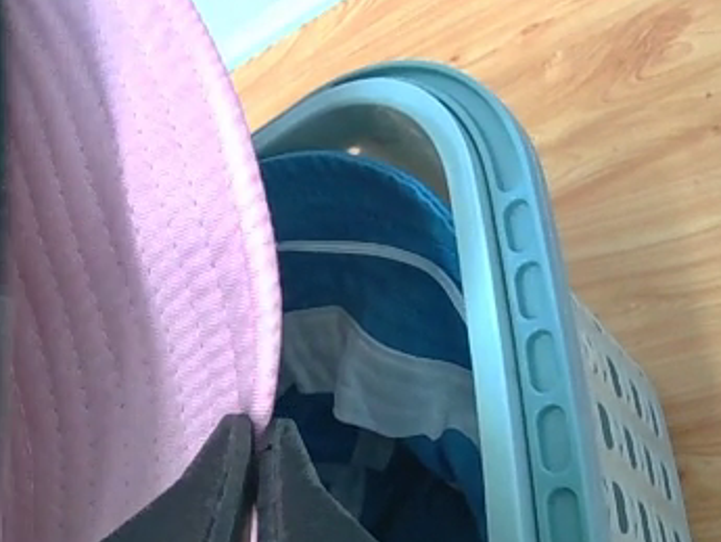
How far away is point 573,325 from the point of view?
6.21 inches

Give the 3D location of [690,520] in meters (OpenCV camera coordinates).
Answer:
(0.116, 0.088, 0.289)

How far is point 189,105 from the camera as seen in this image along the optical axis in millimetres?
149

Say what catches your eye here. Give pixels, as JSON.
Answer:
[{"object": "blue hat", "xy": [364, 243]}]

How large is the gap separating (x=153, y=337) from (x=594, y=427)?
8.3 centimetres

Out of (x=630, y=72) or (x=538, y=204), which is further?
(x=630, y=72)

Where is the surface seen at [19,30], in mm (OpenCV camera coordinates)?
(-71, -50, 167)

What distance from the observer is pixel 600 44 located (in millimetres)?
396

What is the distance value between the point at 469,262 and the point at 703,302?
18.7 cm

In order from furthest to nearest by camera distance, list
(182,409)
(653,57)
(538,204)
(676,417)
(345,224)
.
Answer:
(653,57) > (676,417) > (345,224) > (538,204) > (182,409)

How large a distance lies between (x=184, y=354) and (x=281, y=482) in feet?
0.156

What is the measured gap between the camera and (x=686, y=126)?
0.351 metres

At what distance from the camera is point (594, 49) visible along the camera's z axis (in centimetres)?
39.7

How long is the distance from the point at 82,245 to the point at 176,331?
2.9cm

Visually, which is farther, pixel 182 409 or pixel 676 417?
pixel 676 417

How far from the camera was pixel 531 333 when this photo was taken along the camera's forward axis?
0.512 ft

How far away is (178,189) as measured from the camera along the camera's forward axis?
150 millimetres

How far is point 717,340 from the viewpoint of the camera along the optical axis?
0.309 metres
